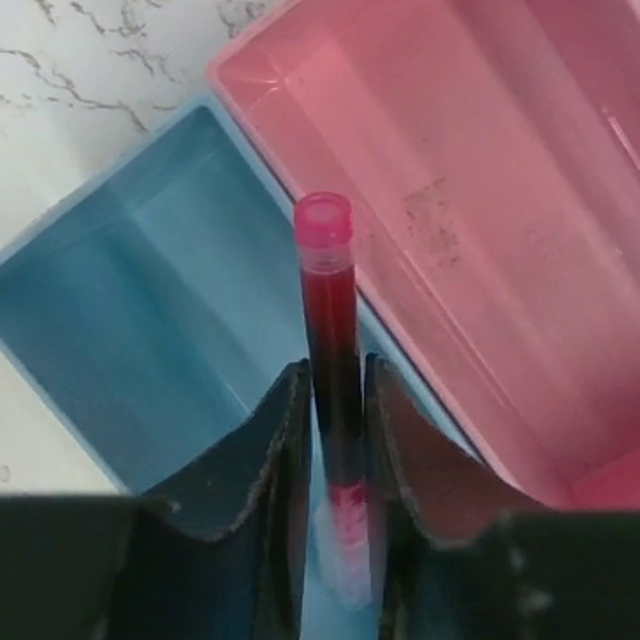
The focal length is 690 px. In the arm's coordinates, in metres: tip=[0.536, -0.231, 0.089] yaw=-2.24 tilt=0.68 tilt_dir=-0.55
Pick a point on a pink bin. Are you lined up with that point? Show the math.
Pink bin: at (577, 266)
Where the gripper would land if it went straight down: (336, 373)
Gap right in the image: about 0.066 m
Gap up in the image: about 0.012 m
Image right, in the arm's axes = (cos(yaw), sin(yaw)) = (cos(-2.24), sin(-2.24)) = (-0.620, -0.784)
Image up, in the arm's axes = (-sin(yaw), cos(yaw)) = (0.784, -0.620)
Move = gap right * image right + gap up * image up = 0.066 * (-0.620, -0.784) + 0.012 * (0.784, -0.620) = (-0.032, -0.059) m
Goal = tip + move = (0.536, -0.231) + (-0.032, -0.059) = (0.504, -0.290) m
Distance to move = sqrt((-0.032)^2 + (-0.059)^2) = 0.067 m
Lined up (within 0.02 m)? 0.067 >= 0.02, so no
